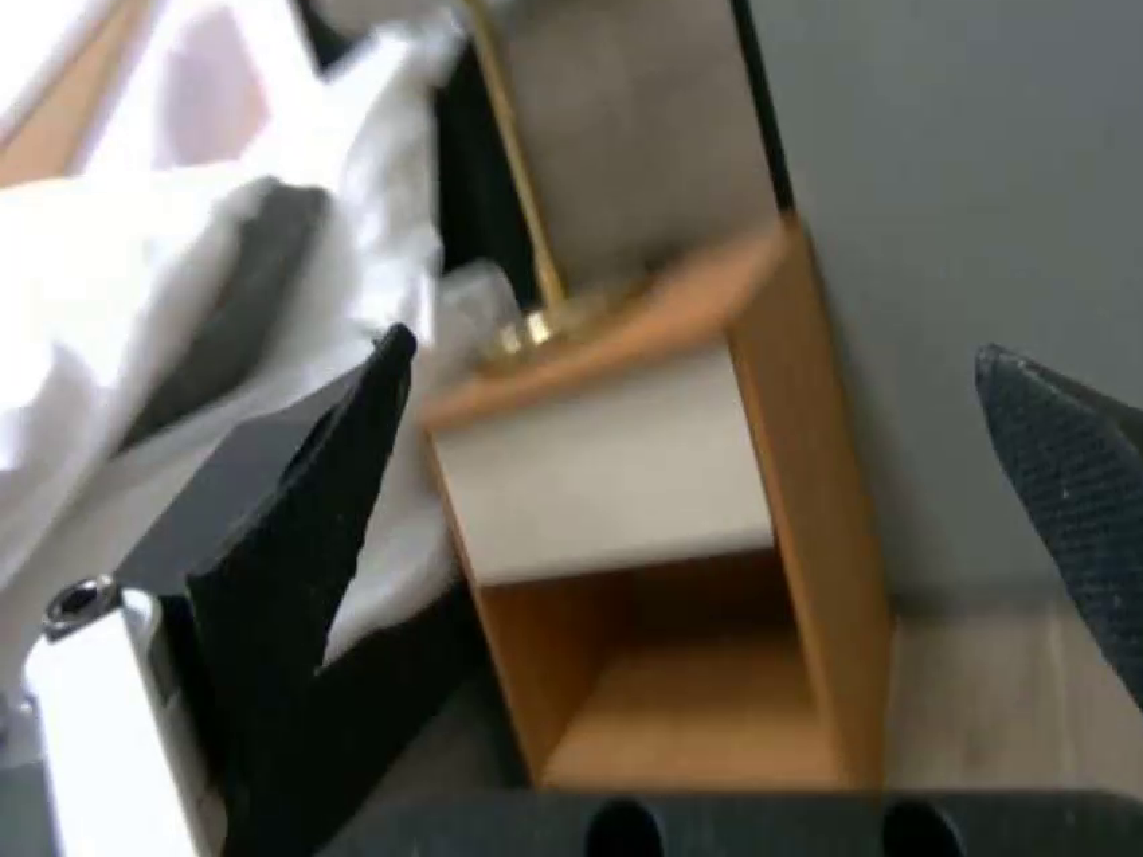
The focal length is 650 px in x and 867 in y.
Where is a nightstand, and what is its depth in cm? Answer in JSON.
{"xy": [656, 497], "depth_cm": 60.0}
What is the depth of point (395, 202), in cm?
83.2
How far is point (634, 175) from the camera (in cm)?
86.8
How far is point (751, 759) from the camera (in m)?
0.676
